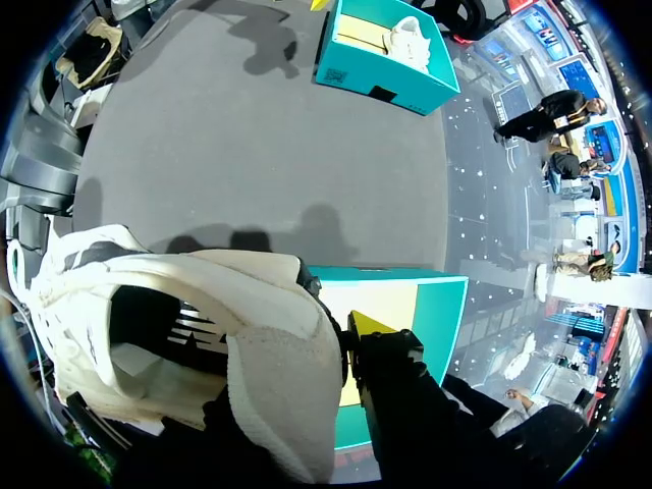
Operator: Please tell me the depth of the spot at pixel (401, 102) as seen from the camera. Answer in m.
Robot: 0.434
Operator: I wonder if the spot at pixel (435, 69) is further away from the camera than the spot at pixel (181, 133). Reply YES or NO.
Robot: YES
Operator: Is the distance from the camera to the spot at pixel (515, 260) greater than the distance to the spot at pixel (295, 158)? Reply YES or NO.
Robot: YES
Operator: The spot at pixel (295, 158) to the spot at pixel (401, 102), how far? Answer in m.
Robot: 0.300
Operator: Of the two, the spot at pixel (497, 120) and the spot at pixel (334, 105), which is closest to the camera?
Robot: spot at pixel (334, 105)
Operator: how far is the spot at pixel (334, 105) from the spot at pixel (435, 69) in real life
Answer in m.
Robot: 0.295
